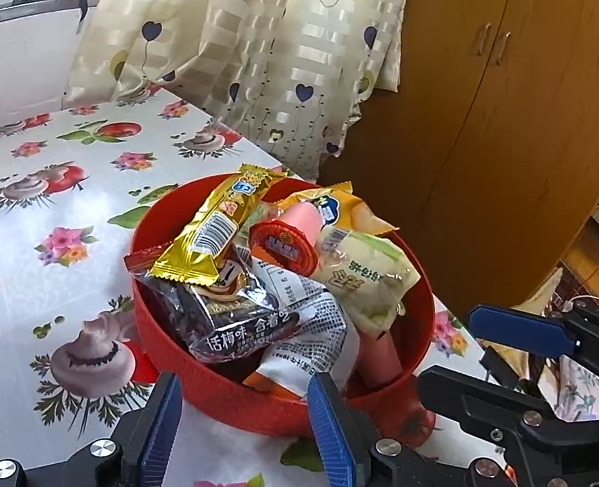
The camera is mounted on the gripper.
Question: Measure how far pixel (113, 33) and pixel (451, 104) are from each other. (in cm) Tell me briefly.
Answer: Best guess: 79.6 centimetres.

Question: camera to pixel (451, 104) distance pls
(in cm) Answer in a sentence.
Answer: The camera is 80.9 centimetres from pixel (451, 104).

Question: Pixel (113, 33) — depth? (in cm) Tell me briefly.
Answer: Around 46.9 centimetres.

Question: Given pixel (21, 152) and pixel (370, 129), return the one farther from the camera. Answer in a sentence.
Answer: I think pixel (370, 129).

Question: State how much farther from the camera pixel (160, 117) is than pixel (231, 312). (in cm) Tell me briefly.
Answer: About 35.9 centimetres.

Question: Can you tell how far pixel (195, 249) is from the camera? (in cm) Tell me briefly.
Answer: Estimated at 16.3 centimetres.

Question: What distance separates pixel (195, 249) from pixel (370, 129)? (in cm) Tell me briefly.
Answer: Close to 94.2 centimetres.

